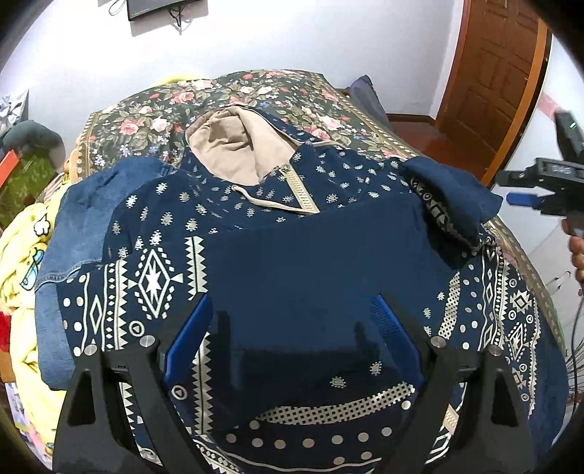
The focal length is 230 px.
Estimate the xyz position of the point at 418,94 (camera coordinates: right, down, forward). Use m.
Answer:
(1.084, -1.208, 1.422)

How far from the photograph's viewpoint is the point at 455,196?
193 mm

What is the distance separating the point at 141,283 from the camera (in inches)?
4.99

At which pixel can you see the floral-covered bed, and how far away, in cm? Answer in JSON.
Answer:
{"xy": [234, 95], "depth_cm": 44.4}

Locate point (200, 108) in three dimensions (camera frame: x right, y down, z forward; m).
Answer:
(-0.210, -0.289, 0.422)

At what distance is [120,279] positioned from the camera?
0.124 metres

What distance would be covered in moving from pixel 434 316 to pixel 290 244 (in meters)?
0.148

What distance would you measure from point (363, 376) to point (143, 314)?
16.3 cm

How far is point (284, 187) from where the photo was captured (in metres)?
0.238

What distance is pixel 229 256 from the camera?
157 mm

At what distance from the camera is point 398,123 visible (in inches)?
61.47

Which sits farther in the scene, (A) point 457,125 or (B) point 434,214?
(A) point 457,125

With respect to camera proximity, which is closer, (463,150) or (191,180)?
(191,180)

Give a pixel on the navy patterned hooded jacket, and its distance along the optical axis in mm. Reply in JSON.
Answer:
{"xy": [310, 255], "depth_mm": 172}

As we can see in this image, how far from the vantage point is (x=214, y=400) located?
0.365 feet

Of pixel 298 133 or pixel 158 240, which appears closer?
pixel 158 240

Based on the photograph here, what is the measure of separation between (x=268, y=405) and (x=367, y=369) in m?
0.078

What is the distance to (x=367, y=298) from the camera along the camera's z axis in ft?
0.547

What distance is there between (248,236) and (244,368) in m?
0.096
